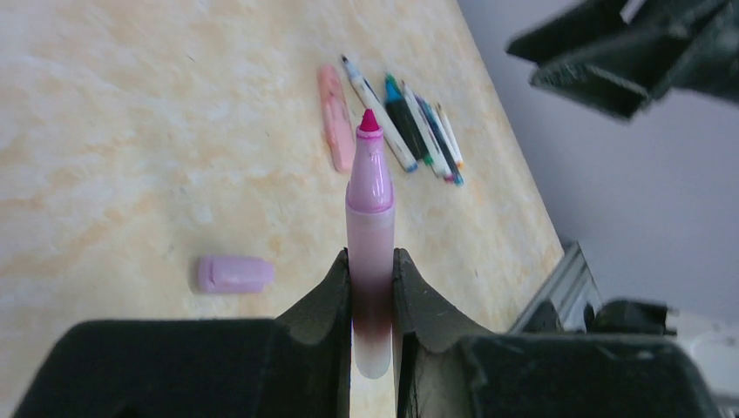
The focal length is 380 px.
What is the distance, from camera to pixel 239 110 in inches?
11.55

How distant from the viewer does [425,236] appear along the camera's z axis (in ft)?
1.333

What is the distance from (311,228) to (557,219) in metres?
0.574

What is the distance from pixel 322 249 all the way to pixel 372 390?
0.121 meters

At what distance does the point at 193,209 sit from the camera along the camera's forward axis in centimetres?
24.8

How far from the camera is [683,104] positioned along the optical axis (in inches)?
21.90

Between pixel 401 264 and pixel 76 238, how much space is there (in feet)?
0.610

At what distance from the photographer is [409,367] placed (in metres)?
0.076

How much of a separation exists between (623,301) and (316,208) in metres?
0.351

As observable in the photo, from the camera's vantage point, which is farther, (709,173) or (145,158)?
(709,173)

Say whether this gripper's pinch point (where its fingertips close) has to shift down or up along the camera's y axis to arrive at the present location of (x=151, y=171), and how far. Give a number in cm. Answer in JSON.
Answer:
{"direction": "up", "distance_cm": 4.3}

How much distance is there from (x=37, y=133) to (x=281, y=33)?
21.4 cm

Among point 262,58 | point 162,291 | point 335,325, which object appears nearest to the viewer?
point 335,325

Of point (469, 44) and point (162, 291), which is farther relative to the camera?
point (469, 44)

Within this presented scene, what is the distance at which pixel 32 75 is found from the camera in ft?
0.685

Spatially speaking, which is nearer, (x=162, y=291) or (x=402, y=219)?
(x=162, y=291)

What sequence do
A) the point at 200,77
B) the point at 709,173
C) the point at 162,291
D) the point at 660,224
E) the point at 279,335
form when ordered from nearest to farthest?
the point at 279,335 → the point at 162,291 → the point at 200,77 → the point at 709,173 → the point at 660,224

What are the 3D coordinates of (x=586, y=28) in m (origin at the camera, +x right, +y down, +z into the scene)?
(0.166, -0.143, 0.294)

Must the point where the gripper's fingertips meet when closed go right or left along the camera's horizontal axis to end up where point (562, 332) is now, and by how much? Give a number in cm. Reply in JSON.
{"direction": "right", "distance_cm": 1.7}

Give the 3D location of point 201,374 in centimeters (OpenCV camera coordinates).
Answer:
(-1.4, 1.4, 3.1)

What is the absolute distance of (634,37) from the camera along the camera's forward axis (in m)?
0.240

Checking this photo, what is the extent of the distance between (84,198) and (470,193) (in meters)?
0.407

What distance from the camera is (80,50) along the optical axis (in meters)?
0.229

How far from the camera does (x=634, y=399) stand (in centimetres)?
3.0

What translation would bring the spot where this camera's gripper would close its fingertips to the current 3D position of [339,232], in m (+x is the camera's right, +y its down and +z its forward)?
(-0.031, 0.001, 0.178)

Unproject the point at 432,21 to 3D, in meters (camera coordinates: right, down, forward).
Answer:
(0.087, -0.286, 0.570)

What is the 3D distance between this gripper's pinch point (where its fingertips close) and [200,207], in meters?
0.157
